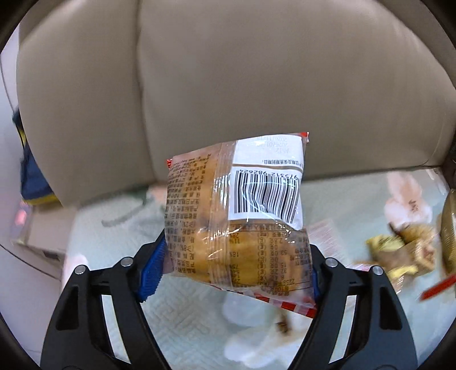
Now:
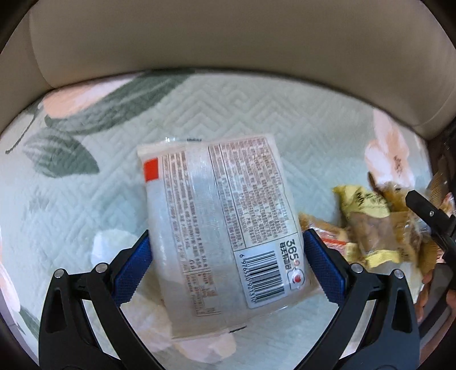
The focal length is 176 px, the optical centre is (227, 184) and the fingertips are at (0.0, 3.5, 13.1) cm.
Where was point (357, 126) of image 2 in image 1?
[376, 193]
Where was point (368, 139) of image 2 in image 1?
[385, 199]
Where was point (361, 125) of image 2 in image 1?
[379, 191]
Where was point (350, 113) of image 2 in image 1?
[371, 187]
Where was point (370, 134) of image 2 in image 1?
[387, 194]
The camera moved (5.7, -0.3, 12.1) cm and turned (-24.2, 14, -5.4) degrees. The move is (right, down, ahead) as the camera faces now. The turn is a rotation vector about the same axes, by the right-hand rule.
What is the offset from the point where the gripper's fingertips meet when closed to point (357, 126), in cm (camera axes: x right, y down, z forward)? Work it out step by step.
In image 1: (376, 193)
Lens distortion: too large to triangulate
Estimated depth ≈ 13.9 cm
Right of the camera ≈ 13.6 cm
Down from the camera ≈ -6.1 cm
Offset = (right, down, depth) − fingertips = (13.6, -6.1, 13.9) − (0.0, 3.5, 13.1) = (13.6, -9.6, 0.8) cm
Between the fingers? no
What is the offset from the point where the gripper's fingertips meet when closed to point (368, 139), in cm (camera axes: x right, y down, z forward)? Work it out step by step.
In image 1: (385, 199)
Lens distortion: too large to triangulate
Estimated depth ≈ 13.9 cm
Right of the camera ≈ 15.2 cm
Down from the camera ≈ -4.9 cm
Offset = (right, down, depth) − fingertips = (15.2, -4.9, 13.9) − (0.0, 3.5, 13.1) = (15.2, -8.4, 0.8) cm
Between the fingers? no
